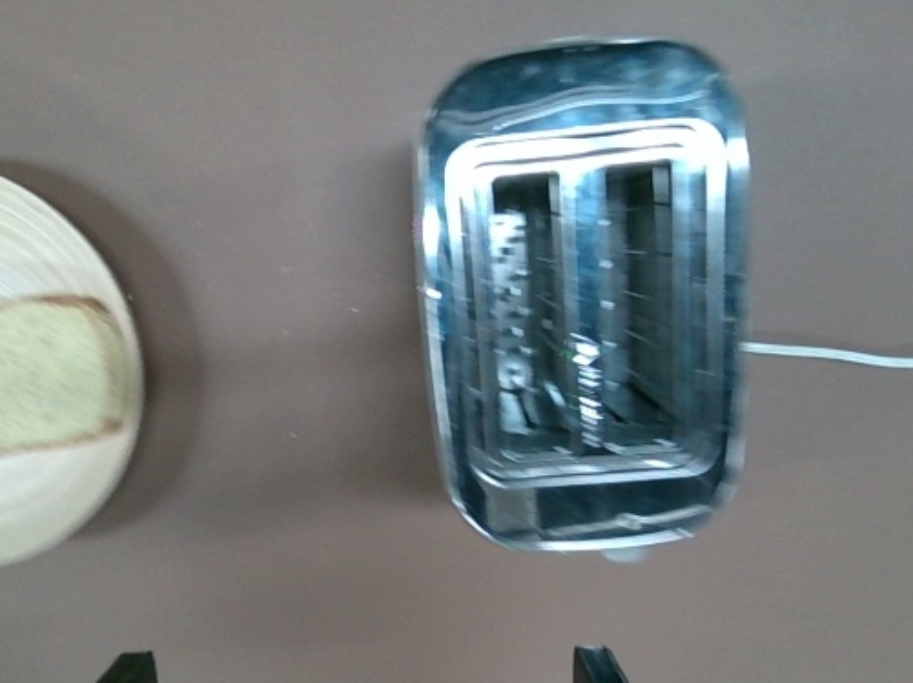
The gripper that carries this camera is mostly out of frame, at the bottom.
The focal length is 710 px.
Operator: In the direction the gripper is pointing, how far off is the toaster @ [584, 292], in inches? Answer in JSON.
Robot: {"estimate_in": 7.4}
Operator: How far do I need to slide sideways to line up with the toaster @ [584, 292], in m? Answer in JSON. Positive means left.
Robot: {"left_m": -0.095}
